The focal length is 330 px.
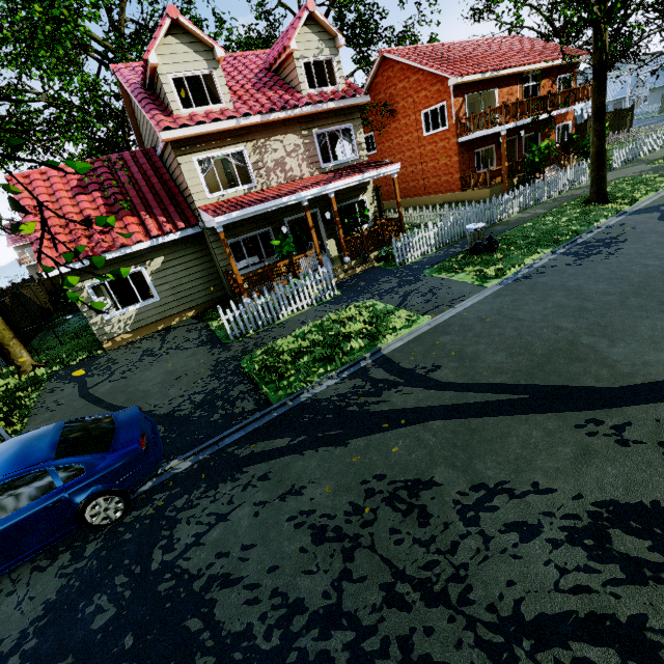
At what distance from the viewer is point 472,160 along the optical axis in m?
20.9

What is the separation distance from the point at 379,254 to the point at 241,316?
6282 mm

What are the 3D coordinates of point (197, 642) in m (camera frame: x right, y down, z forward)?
(-1.39, 3.21, 3.43)

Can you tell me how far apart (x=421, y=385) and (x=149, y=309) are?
11269 millimetres

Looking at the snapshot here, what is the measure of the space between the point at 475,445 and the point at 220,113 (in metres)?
13.1

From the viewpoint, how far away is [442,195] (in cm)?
2239

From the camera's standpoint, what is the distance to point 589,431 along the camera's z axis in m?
4.48

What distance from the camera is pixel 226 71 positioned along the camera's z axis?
1361 cm

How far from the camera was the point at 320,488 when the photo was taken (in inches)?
188

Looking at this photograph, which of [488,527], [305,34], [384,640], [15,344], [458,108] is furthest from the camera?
[458,108]

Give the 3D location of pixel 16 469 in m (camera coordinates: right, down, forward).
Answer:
(-4.37, 1.90, 4.59)

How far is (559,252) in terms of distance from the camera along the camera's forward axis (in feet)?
34.6

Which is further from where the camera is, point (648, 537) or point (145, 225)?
point (145, 225)

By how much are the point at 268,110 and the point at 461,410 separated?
12.3 meters

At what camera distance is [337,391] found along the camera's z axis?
6.81 m

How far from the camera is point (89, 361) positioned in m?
11.8

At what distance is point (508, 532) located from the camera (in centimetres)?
362

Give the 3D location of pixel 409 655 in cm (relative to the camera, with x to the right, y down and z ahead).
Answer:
(68, 286, 294)

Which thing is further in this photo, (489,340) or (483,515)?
(489,340)

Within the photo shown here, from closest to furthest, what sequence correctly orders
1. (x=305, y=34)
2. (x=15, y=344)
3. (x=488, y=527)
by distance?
1. (x=488, y=527)
2. (x=15, y=344)
3. (x=305, y=34)

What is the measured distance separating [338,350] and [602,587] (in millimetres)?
5893

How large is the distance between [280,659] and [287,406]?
13.2ft

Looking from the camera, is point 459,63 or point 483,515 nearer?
point 483,515
